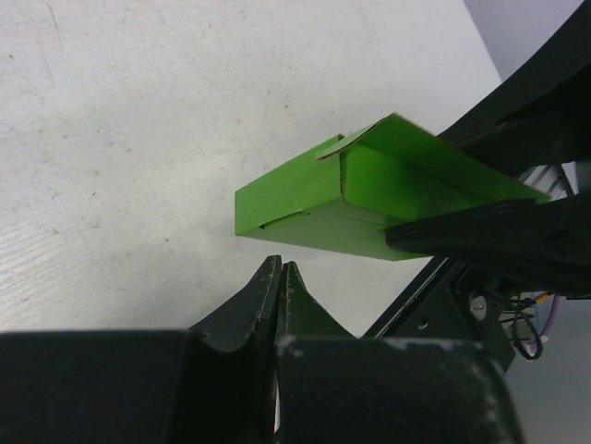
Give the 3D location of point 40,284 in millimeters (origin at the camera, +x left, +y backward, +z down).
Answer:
(127, -180, 29)

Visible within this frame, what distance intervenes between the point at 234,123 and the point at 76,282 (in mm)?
148

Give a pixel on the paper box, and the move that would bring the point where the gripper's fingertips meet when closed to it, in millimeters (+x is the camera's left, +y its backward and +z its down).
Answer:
(305, 199), offset (-9, 10, -27)

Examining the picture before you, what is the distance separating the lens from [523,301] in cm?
41.9

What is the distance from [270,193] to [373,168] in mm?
48

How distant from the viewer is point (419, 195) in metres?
0.149

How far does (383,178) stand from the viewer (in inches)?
5.36

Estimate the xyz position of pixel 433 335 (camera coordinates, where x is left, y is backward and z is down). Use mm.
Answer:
(-131, -339, 102)

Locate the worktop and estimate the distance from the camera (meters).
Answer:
[138,139], 0.224 meters

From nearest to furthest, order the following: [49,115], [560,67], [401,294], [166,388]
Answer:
[166,388] → [560,67] → [49,115] → [401,294]

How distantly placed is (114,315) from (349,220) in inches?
5.46

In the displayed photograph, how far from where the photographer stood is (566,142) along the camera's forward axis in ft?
0.427

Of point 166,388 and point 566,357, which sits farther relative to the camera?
point 566,357

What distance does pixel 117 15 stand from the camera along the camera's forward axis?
0.234 m

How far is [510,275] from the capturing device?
0.130 metres

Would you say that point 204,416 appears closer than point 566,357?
Yes

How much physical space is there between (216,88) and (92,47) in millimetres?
80

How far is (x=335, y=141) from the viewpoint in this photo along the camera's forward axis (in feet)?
0.429

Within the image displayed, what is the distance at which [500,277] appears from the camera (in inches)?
15.60
